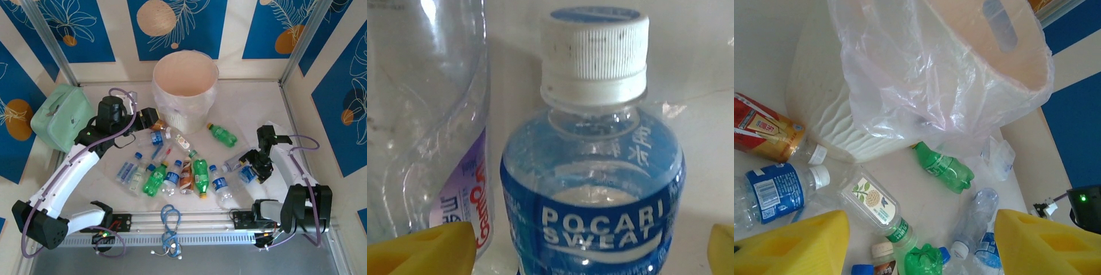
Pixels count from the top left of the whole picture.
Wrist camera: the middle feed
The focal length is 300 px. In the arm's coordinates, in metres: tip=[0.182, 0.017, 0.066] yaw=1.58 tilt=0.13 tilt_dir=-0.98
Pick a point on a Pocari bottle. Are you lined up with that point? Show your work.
Pocari bottle: at (593, 213)
Where the gripper would land: (592, 237)
Error right in the picture ≈ 0.001 m
Error up in the picture ≈ 0.019 m
Picture right, in the arm's axes = (cos(yaw), sin(yaw)) = (cos(1.58), sin(1.58)) = (-0.009, 1.000)
Picture up, in the arm's axes = (-sin(yaw), cos(yaw)) = (-1.000, -0.009)
Move = error right × picture right + error up × picture up = 0.001 × (-0.009, 1.000) + 0.019 × (-1.000, -0.009) = (-0.019, 0.001) m
Target = tip + move = (0.182, 0.017) + (-0.019, 0.001) = (0.163, 0.018) m
Length of the move = √((-0.019)² + 0.001²) = 0.019 m
Lined up (within 0.02 m)? 0.019 < 0.02, so yes
